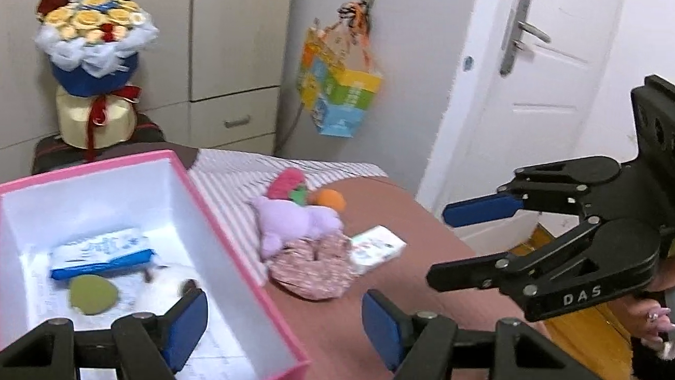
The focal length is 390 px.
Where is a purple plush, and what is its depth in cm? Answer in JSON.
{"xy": [298, 224], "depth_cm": 46.3}
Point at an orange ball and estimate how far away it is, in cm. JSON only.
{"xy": [329, 199], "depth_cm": 51.7}
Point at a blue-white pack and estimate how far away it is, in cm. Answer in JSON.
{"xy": [100, 252], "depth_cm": 38.4}
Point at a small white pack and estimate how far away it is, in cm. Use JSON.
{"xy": [378, 247], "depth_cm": 47.0}
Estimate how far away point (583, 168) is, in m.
0.201
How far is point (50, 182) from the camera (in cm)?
35.9
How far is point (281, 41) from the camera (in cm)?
123.1
